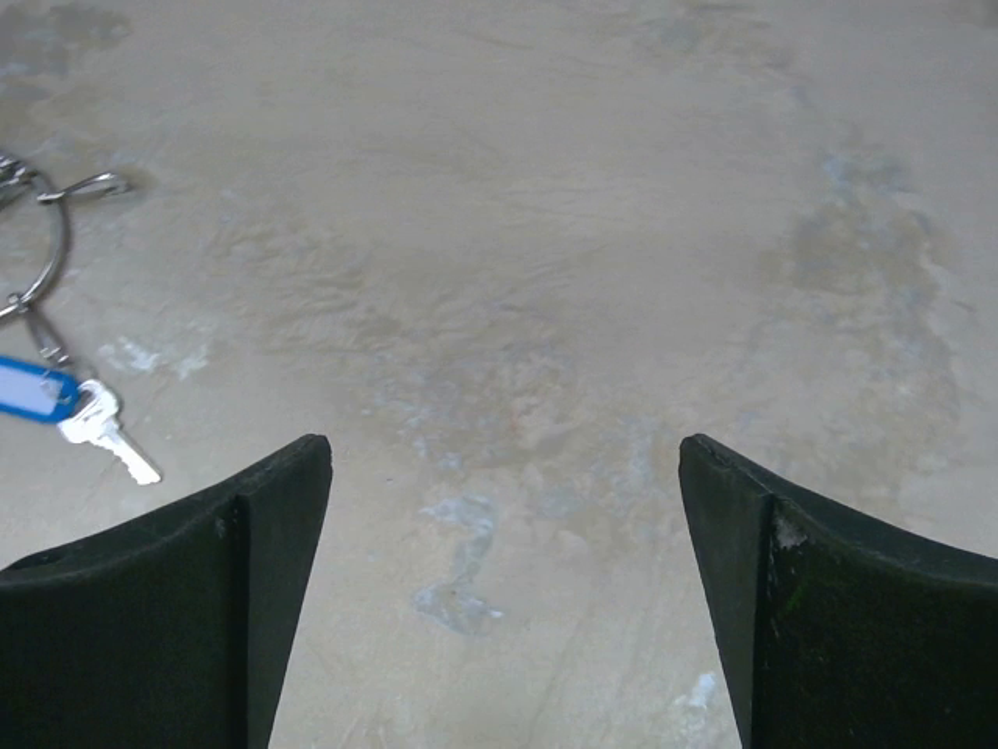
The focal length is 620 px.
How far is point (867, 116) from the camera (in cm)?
31.8
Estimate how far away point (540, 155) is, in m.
0.297
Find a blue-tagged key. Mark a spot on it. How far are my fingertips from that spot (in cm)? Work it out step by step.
Where the fingertips would meet: pixel (504, 447), depth ~ 15.0 cm
Blue-tagged key: pixel (39, 394), depth ~ 25.3 cm
Ahead = object depth - fingertip depth = 25.3 - 15.0 = 10.3 cm
Right of the fingertips ~ -19.6 cm
Down from the fingertips ~ -1.1 cm
Total distance = sqrt(ahead**2 + right**2 + down**2) = sqrt(10.3**2 + (-19.6)**2 + (-1.1)**2) = 22.2 cm
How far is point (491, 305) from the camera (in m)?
0.281
